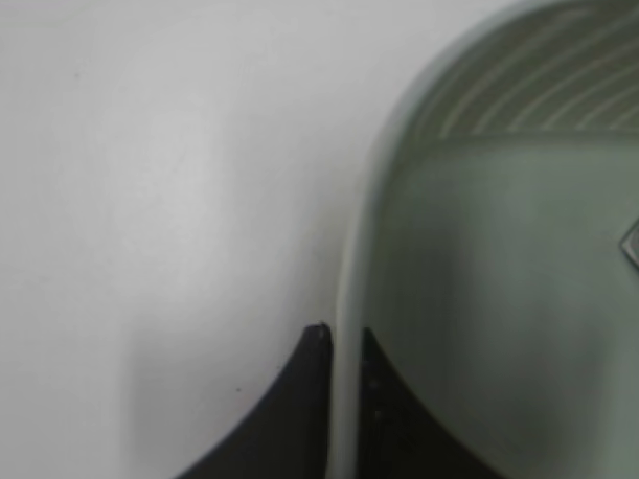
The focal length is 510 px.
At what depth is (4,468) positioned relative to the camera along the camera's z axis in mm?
156

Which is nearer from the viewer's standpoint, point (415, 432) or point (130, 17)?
point (415, 432)

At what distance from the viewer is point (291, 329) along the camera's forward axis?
160 mm

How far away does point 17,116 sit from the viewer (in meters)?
0.144

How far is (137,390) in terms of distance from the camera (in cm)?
15.8

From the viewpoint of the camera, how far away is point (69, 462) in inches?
6.23

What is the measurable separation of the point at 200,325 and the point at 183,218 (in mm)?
33

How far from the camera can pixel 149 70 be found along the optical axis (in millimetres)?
148

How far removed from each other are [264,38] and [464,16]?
6.1 cm

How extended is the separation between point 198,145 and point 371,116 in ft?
0.173

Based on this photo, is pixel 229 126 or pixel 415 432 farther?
pixel 229 126

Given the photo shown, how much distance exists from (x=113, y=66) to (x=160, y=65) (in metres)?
0.013

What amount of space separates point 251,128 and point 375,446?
105 millimetres

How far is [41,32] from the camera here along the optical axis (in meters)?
0.143

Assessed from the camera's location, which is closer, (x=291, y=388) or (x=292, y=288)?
(x=291, y=388)

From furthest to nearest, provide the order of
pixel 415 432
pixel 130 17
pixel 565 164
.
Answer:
pixel 565 164 → pixel 130 17 → pixel 415 432

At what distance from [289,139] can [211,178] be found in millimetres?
26

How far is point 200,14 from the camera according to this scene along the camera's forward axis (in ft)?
0.483

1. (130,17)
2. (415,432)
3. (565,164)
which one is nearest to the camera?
(415,432)

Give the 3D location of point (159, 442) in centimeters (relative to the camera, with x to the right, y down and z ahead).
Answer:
(-4.9, 6.2, 16.0)

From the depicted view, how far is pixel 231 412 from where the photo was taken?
0.536ft

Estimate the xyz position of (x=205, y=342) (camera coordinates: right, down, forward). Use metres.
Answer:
(-0.035, 0.031, 0.157)

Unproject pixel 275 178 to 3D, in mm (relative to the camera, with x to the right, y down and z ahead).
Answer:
(-13, -18, 154)
